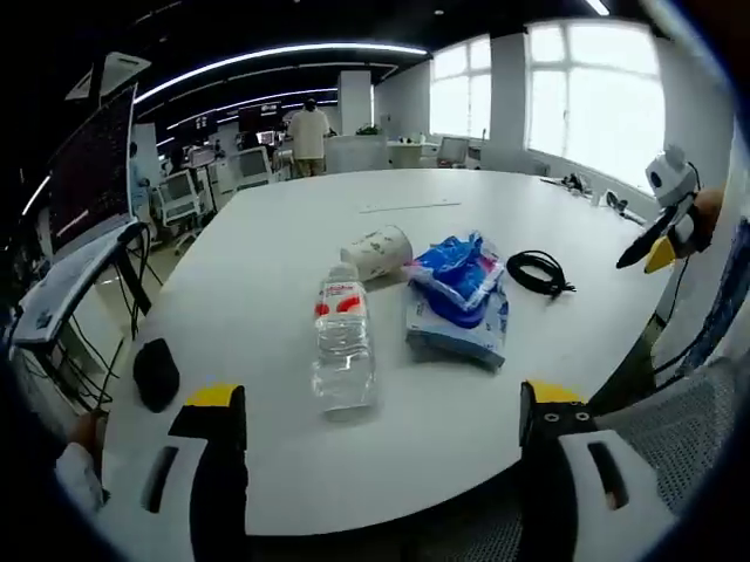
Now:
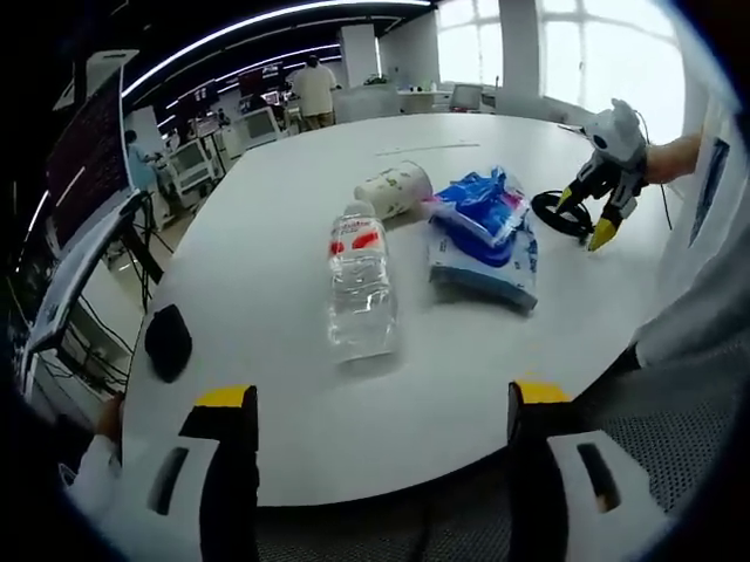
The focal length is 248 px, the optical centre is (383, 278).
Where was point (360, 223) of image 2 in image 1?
[344, 286]
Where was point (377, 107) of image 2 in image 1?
[367, 157]
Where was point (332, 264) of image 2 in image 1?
[317, 323]
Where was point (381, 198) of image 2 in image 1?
[364, 261]
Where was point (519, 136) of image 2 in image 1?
[501, 193]
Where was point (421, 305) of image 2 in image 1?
[398, 362]
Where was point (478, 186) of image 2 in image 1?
[456, 251]
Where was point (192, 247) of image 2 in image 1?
[182, 282]
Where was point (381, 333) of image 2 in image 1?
[360, 388]
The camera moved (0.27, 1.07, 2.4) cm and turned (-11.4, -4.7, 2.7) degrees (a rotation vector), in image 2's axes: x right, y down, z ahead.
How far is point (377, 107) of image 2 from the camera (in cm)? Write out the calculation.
Match in image 1: (367, 157)
Lens distortion: too large to triangulate
Depth by eye ~ 141.7 cm
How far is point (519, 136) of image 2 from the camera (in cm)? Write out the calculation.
Match in image 1: (501, 193)
Lens distortion: too large to triangulate
Depth by eye ~ 67.7 cm
